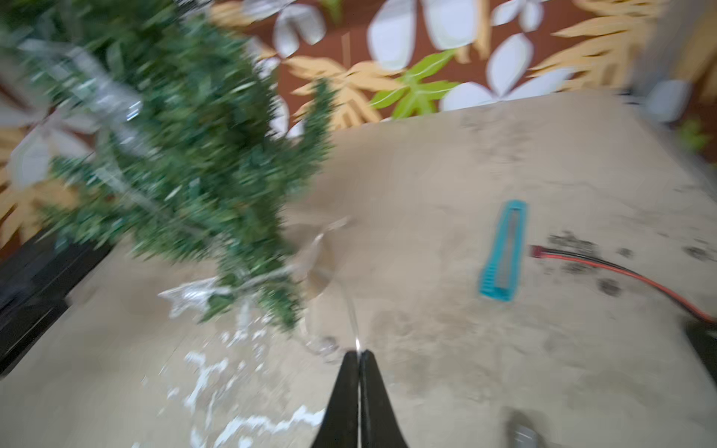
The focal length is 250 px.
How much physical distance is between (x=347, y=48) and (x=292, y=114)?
0.645 ft

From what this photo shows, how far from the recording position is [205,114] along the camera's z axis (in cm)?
14.0

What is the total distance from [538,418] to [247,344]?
1.063 feet

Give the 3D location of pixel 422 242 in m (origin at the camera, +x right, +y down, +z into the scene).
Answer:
(0.093, 0.025, 0.357)

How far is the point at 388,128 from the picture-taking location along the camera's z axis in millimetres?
549

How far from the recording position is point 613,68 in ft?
1.479

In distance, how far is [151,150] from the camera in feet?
0.467

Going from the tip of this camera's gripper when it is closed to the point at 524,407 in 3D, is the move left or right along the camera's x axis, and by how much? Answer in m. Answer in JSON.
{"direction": "right", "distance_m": 0.151}

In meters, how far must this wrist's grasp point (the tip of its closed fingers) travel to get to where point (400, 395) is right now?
0.202

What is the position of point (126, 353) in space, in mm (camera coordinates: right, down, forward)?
(-340, 179, 370)

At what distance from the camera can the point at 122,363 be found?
0.362 m

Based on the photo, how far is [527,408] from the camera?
0.227 m

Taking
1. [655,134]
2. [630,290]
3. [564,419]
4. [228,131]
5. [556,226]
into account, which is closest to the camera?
[228,131]

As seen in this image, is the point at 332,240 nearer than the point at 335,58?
Yes

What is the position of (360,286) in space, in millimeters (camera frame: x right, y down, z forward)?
(4, 80, 339)

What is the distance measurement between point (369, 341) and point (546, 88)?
552 mm

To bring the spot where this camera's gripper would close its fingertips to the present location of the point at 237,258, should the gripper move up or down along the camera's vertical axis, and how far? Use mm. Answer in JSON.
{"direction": "up", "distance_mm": 28}

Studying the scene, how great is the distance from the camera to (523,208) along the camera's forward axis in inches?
13.24

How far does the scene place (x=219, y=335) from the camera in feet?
1.147

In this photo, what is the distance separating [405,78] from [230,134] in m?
0.458

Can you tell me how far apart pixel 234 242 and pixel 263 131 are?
0.076 m

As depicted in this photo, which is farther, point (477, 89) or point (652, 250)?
point (477, 89)

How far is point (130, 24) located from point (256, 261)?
0.138 m

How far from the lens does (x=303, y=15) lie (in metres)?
0.461

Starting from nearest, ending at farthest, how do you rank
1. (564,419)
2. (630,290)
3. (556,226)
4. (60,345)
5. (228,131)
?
(228,131) → (564,419) → (630,290) → (556,226) → (60,345)

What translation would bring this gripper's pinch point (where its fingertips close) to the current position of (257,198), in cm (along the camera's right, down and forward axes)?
(-6.6, -6.6, 7.1)

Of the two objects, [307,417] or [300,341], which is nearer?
[307,417]
